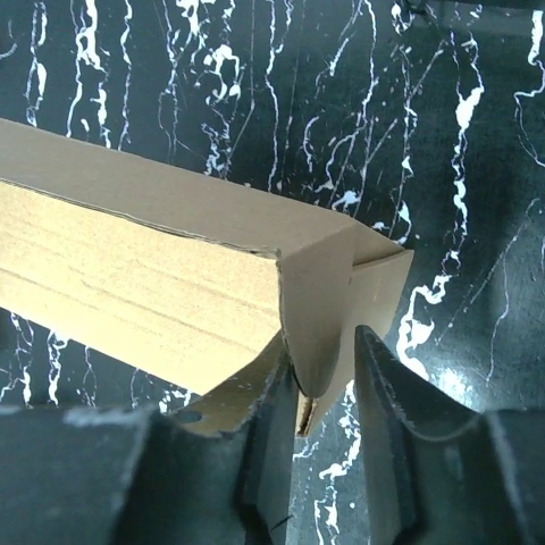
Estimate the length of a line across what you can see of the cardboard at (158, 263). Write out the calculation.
Physical size: about 7.6 cm
Endpoints: (121, 360), (194, 173)
Size in the image = sqrt((194 - 121)^2 + (360 - 173)^2) = 201 px
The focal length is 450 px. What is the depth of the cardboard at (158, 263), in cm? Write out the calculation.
Depth = focal length * physical size / size in the image = 450 * 7.6 / 201 = 17.0 cm
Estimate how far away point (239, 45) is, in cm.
33.9
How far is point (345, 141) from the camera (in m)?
0.322
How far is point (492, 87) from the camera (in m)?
0.291
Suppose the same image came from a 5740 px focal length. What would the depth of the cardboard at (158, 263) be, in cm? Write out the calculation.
Depth = focal length * physical size / size in the image = 5740 * 7.6 / 201 = 217.0 cm
